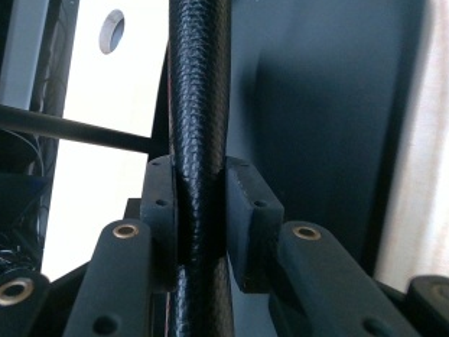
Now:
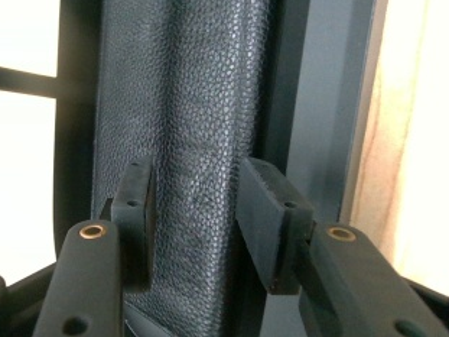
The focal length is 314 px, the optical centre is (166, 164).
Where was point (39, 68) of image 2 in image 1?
[120, 116]
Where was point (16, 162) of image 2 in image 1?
[88, 191]
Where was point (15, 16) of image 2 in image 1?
[100, 72]
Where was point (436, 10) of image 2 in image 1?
[448, 123]
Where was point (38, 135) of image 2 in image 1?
[112, 170]
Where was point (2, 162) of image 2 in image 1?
[73, 189]
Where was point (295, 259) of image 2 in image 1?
on the gripper
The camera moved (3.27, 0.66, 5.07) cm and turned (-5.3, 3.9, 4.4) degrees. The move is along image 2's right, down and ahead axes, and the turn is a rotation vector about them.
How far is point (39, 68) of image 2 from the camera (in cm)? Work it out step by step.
Match in image 1: (120, 116)
Lens distortion: small
Without the rotation = (120, 116) rotated by (5.3, -3.9, -4.4) degrees = (92, 90)
Parallax in x = 92 - 39 = 53 px
Pixels from centre = 92 - 166 = -74 px
Depth = (focal length * move right - pixels from centre * move ahead) / parallax = (314 * 3.27 - (-74) * 5.07) / 53 = (1026.78 - (-375.18)) / 53 = 1401.96 / 53 = 26.5 cm
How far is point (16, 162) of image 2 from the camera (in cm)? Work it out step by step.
Match in image 1: (88, 191)
Lens distortion: small
Without the rotation = (88, 191) rotated by (5.3, -3.9, -4.4) degrees = (67, 169)
Parallax in x = 67 - 16 = 51 px
Pixels from centre = 67 - 166 = -99 px
Depth = (focal length * move right - pixels from centre * move ahead) / parallax = (314 * 3.27 - (-99) * 5.07) / 51 = (1026.78 - (-501.93)) / 51 = 1528.71 / 51 = 30.0 cm
